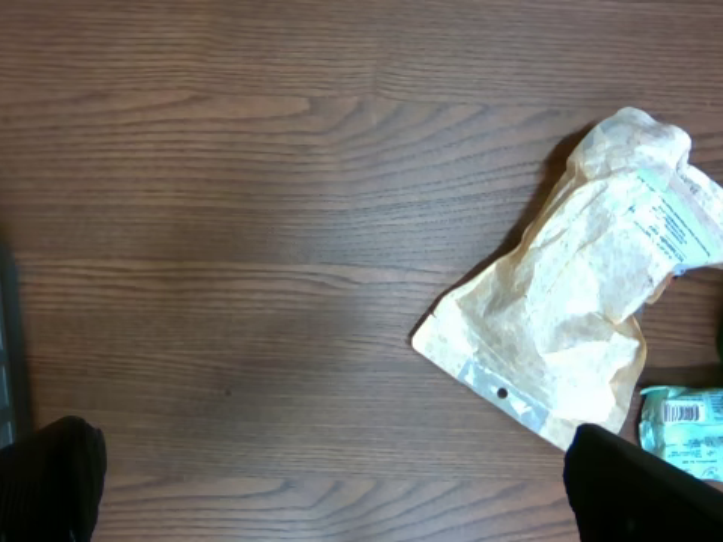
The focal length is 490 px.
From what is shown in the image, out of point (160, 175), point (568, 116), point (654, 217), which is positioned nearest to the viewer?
point (654, 217)

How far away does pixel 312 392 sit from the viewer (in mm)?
363

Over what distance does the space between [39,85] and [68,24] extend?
0.160ft

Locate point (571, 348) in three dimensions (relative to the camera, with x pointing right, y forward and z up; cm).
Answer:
(14.2, 34.1, -5.3)

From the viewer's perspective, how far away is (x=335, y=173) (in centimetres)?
36.1

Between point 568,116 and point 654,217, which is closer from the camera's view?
point 654,217

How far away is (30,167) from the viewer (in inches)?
13.47

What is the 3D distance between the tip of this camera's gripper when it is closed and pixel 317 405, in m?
0.279

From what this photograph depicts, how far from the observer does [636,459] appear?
0.261 feet

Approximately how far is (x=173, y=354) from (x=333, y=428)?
5.16 inches

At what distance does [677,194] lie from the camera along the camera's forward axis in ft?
1.058

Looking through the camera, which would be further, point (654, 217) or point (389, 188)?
point (389, 188)

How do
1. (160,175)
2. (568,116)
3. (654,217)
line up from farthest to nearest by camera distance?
1. (568,116)
2. (160,175)
3. (654,217)

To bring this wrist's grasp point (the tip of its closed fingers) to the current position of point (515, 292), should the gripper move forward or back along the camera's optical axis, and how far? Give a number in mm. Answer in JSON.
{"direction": "forward", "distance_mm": 243}

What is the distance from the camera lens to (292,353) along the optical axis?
0.362 metres

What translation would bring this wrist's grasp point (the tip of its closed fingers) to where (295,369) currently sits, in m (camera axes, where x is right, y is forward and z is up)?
(-0.042, 0.267, -0.039)

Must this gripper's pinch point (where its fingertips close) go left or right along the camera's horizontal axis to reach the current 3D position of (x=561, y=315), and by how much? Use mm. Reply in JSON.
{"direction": "right", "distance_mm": 142}

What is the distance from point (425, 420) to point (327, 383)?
0.079 m

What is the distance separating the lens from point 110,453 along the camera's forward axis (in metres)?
0.352

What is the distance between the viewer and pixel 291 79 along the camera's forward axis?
357mm

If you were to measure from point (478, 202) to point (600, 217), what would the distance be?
8.3cm

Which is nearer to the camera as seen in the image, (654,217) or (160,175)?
(654,217)

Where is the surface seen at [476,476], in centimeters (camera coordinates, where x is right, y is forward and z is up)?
(8.7, 37.6, -15.6)

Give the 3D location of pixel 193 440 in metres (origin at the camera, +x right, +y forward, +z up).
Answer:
(-0.126, 0.357, -0.127)

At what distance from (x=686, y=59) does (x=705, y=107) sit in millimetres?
39

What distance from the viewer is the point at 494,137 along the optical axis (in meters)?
0.370

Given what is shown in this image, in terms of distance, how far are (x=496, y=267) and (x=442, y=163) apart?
8.6 centimetres
